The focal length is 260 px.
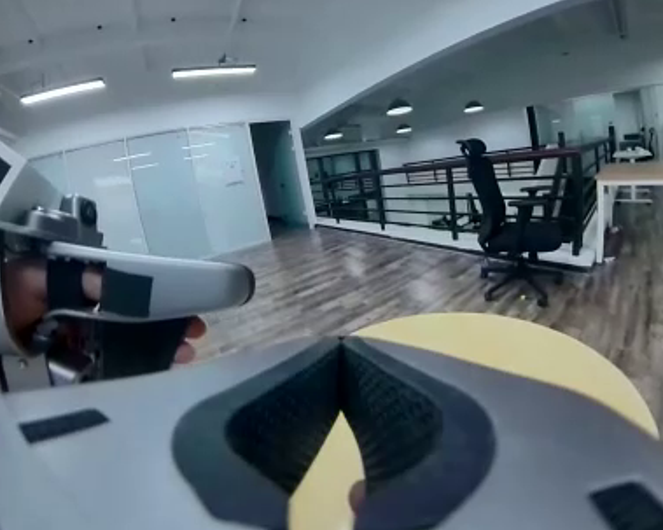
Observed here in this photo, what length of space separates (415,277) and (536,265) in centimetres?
107.0

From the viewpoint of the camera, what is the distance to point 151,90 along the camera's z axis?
11.174 feet

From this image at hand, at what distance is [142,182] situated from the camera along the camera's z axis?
368.6cm

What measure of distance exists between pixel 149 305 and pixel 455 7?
306.9 cm

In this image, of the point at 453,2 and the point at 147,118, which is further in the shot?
the point at 147,118

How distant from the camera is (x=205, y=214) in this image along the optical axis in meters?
4.257

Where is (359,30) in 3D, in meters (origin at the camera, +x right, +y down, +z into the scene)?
(0.368, -3.120, 2.661)

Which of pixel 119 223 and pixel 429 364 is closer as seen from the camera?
pixel 429 364

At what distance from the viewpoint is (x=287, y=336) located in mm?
1961

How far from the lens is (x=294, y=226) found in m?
5.548

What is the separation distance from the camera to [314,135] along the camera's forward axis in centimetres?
472.0

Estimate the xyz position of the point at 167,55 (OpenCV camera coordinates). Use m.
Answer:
(-2.892, -3.394, 3.163)

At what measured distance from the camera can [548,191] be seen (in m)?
1.667

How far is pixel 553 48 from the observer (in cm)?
268.6

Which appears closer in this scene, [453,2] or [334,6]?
[453,2]

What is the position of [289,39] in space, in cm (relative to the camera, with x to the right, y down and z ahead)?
(-76.7, -378.9, 343.8)

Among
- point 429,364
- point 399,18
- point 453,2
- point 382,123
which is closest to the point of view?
point 429,364

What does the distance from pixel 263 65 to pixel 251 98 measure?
78.3 centimetres

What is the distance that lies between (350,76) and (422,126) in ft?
7.333

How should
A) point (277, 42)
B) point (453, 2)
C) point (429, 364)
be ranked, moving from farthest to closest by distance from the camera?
point (277, 42) → point (453, 2) → point (429, 364)

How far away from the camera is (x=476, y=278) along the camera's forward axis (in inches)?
83.72

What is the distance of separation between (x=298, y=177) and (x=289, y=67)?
92.50 inches

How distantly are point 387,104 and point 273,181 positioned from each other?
2891 mm
